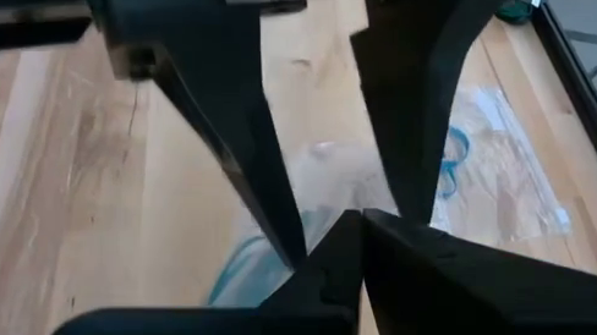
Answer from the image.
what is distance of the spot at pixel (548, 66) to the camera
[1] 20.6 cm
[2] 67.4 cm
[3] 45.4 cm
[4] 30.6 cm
3
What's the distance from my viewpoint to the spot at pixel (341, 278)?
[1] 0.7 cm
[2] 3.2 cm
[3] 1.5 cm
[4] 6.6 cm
4
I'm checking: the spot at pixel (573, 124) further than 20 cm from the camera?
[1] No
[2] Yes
2
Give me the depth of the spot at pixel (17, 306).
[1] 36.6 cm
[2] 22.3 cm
2
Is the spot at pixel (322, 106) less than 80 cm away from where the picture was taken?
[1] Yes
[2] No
1
